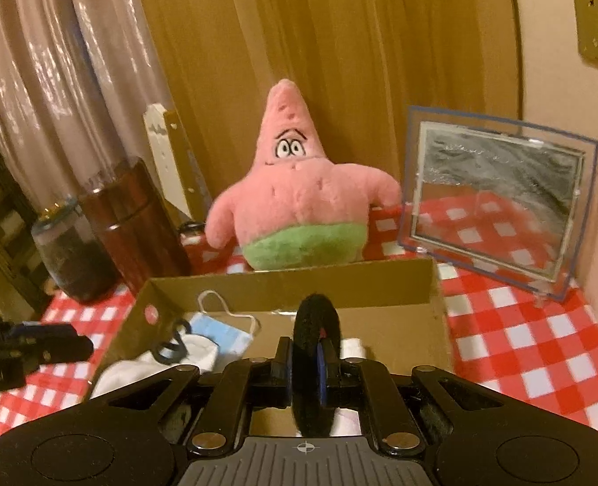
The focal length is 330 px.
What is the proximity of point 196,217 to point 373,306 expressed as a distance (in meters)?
0.817

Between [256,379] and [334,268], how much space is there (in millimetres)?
244

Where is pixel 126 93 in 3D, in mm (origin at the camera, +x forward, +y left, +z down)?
(1234, 770, -682)

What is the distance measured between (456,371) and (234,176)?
0.408 m

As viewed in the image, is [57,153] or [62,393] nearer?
[62,393]

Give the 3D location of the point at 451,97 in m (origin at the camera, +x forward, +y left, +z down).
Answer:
(0.394, -0.210, -0.206)

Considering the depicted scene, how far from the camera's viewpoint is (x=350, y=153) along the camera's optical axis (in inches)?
18.22

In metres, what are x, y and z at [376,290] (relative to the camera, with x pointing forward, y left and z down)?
(0.334, -0.080, 0.048)

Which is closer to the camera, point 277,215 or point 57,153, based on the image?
point 277,215

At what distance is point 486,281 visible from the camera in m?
0.336

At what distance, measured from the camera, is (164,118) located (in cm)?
86.5

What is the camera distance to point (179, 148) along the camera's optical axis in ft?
3.018

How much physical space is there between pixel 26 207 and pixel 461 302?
7.924 ft

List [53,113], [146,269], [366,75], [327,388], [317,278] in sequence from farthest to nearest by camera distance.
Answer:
[53,113] → [146,269] → [366,75] → [317,278] → [327,388]

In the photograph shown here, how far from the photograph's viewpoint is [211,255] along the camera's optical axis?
51.1 centimetres

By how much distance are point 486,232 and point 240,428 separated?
0.348m

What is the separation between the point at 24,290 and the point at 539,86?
2427 mm

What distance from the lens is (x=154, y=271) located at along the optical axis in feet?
1.440

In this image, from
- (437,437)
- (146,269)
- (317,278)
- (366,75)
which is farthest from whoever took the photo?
(146,269)

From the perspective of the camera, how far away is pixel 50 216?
0.427 meters

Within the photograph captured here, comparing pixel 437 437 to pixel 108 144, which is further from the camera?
pixel 108 144

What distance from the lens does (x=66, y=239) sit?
44.1 cm

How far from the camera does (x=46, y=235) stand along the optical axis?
1.371 feet
